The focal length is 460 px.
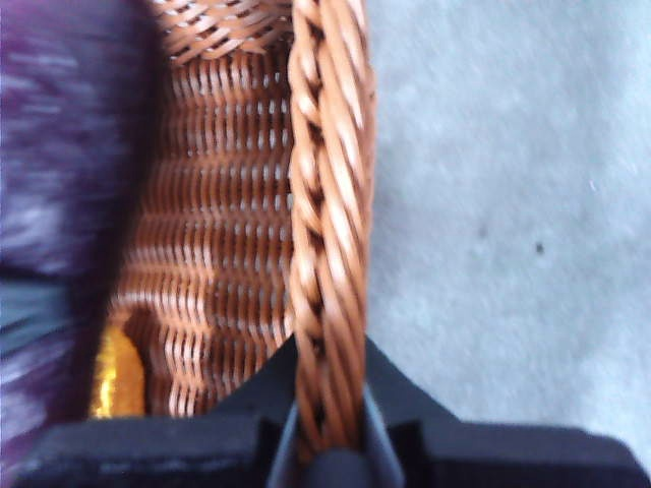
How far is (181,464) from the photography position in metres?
0.05

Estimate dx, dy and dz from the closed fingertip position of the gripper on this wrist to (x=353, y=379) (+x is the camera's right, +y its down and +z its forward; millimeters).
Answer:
(4, 0, -46)

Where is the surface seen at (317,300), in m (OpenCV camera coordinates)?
(-0.003, 0.011, 0.090)

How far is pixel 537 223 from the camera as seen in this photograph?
0.20 m

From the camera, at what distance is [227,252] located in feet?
0.64

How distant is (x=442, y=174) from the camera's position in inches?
8.72

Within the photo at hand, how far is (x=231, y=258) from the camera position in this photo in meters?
0.20

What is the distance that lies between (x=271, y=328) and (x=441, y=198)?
0.335 ft

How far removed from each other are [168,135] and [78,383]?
4.58 inches

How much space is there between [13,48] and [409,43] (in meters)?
0.18

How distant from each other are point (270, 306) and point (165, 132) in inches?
4.12

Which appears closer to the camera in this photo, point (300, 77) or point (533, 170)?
point (300, 77)

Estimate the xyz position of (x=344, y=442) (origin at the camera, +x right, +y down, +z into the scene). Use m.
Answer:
(0.002, 0.038, 0.088)

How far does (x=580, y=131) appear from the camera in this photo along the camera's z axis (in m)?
0.20

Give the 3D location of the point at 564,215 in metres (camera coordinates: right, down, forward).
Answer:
(0.098, -0.012, 0.195)

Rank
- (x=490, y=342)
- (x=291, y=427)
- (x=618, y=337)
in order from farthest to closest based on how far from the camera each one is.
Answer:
(x=490, y=342) → (x=618, y=337) → (x=291, y=427)

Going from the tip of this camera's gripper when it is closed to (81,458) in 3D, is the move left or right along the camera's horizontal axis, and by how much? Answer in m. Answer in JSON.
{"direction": "left", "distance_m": 0.029}

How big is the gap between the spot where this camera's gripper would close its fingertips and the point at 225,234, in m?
0.09

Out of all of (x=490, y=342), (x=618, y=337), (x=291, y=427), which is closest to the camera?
(x=291, y=427)

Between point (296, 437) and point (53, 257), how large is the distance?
143 mm

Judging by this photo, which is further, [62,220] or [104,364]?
[104,364]

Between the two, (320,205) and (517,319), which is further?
(517,319)

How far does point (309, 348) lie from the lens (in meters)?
0.09

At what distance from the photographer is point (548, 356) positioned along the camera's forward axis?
0.19 meters

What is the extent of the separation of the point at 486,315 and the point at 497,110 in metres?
0.10

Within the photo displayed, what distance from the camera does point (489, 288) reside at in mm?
204

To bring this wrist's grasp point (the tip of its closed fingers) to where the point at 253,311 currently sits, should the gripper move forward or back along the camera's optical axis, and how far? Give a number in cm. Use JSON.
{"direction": "forward", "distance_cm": 5.2}
